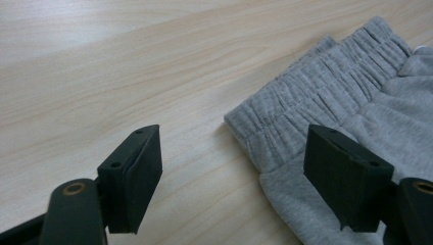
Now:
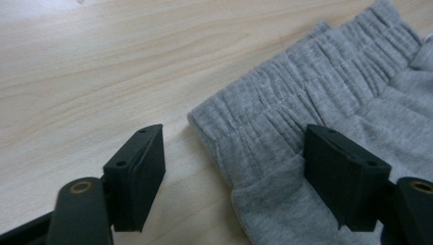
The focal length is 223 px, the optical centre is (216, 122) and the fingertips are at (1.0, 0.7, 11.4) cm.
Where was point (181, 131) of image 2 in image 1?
[216, 128]
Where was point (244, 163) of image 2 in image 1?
[268, 155]
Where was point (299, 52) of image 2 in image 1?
[309, 66]
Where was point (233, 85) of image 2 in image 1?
[258, 94]
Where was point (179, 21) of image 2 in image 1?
[209, 39]
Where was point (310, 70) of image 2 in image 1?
[319, 80]
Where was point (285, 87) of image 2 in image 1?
[301, 92]
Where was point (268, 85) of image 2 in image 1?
[287, 91]
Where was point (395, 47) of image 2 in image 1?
[386, 59]
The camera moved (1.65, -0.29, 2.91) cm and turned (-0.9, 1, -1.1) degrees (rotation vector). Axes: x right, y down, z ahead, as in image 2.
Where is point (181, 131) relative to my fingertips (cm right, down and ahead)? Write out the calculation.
In image 1: (216, 128)
Lens distortion: small
Without the rotation = (216, 128) rotated by (0.9, -1, 1.1) degrees = (212, 124)
Parallax in x = 212 - 181 = 31 px
Pixels from centre = 212 - 216 = -4 px
Depth = (focal length * move right - pixels from centre * move ahead) / parallax = (223 * 1.65 - (-4) * 2.91) / 31 = (367.95 - (-11.64)) / 31 = 379.59 / 31 = 12.2 cm
Right of the camera = (x - centre x) * depth / focal length = (181 - 216) * 12.2 / 223 = -1.9 cm
Down from the camera = (y - centre y) * depth / focal length = (131 - 122) * 12.2 / 223 = 0.5 cm
From the fingertips = (right, down, depth) - fingertips = (-1.9, 0.5, 12.2) - (1.0, 0.7, 11.4) = (-2.9, -0.2, 0.8) cm
Is that point where the fingertips would close? maybe
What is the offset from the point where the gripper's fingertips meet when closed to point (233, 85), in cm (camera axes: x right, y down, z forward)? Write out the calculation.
In image 1: (258, 94)
Lens distortion: small
Without the rotation = (258, 94) rotated by (0.9, -1, 1.1) degrees = (255, 91)
Parallax in x = 255 - 233 = 22 px
Pixels from centre = 255 - 216 = 39 px
Depth = (focal length * move right - pixels from centre * move ahead) / parallax = (223 * 1.65 - 39 * 2.91) / 22 = (367.95 - 113.49) / 22 = 254.46 / 22 = 11.6 cm
Right of the camera = (x - centre x) * depth / focal length = (233 - 216) * 11.6 / 223 = 0.9 cm
Down from the camera = (y - centre y) * depth / focal length = (85 - 122) * 11.6 / 223 = -1.9 cm
From the fingertips = (right, down, depth) - fingertips = (0.9, -1.9, 11.6) - (1.0, 0.7, 11.4) = (-0.1, -2.6, 0.2) cm
Is that point where the fingertips would close? no
